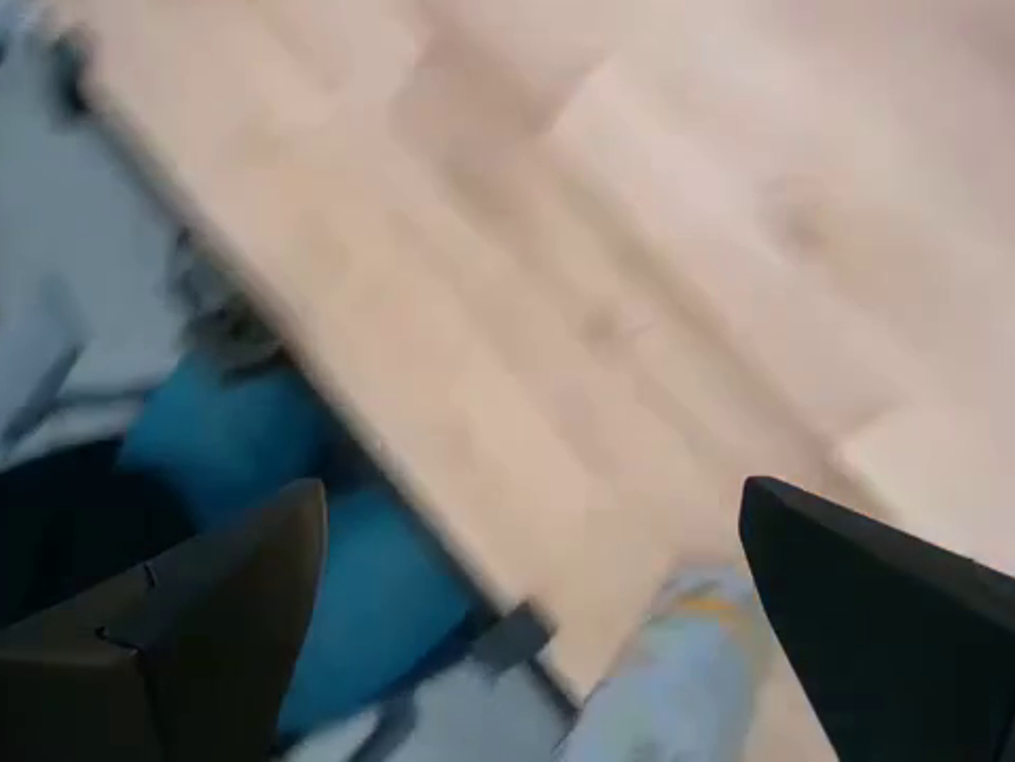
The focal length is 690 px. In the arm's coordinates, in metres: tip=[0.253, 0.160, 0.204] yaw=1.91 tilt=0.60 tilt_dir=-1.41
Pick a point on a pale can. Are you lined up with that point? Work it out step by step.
Pale can: pixel (673, 667)
Going straight down, the gripper lands at: (790, 320)
Gap right in the picture ≈ -0.012 m
Gap up in the picture ≈ -0.118 m
Picture right, in the arm's axes = (cos(yaw), sin(yaw)) = (cos(1.91), sin(1.91)) = (-0.333, 0.943)
Picture up, in the arm's axes = (-sin(yaw), cos(yaw)) = (-0.943, -0.333)
Move = gap right × picture right + gap up × picture up = -0.012 × (-0.333, 0.943) + (-0.118) × (-0.943, -0.333) = (0.115, 0.028) m
Goal = tip + move = (0.253, 0.160) + (0.115, 0.028) = (0.368, 0.188) m
Length of the move = √(0.115² + 0.028²) = 0.118 m
Lined up (within 0.02 m)? 0.118 ≥ 0.02, so no
